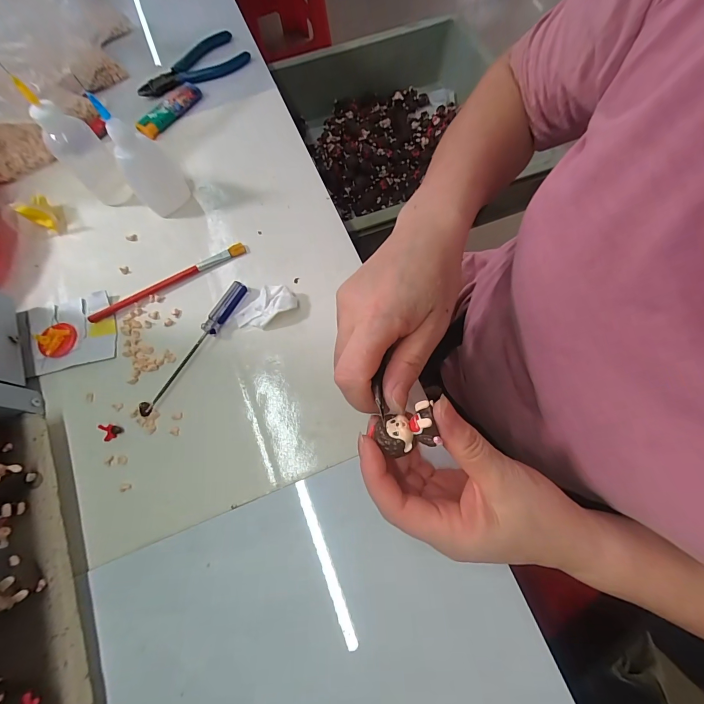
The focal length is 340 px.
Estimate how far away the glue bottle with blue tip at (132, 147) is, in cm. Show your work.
Edge pixels: (86, 95), (183, 206)
True span across the line of sight ~ 12.5 cm
Span in pixels = sqrt((183 - 86)**2 + (206 - 95)**2) = 147 px
Distance from the camera = focal length * true span / span in pixels = 340 * 12.5 / 147 = 28.9 cm
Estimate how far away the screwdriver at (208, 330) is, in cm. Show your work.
Edge pixels: (244, 284), (141, 416)
True span across the line of sight ~ 14.0 cm
Span in pixels = sqrt((244 - 141)**2 + (416 - 284)**2) = 167 px
Distance from the camera = focal length * true span / span in pixels = 340 * 14.0 / 167 = 28.5 cm
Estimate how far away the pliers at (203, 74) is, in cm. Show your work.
Edge pixels: (149, 98), (243, 51)
True span across the line of sight ~ 11.9 cm
Span in pixels = sqrt((243 - 149)**2 + (98 - 51)**2) = 105 px
Distance from the camera = focal length * true span / span in pixels = 340 * 11.9 / 105 = 38.5 cm
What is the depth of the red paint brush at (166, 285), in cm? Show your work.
Edge pixels: (89, 322), (246, 246)
True span across the line of sight ~ 15.8 cm
Span in pixels = sqrt((246 - 89)**2 + (322 - 246)**2) = 174 px
Distance from the camera = focal length * true span / span in pixels = 340 * 15.8 / 174 = 30.9 cm
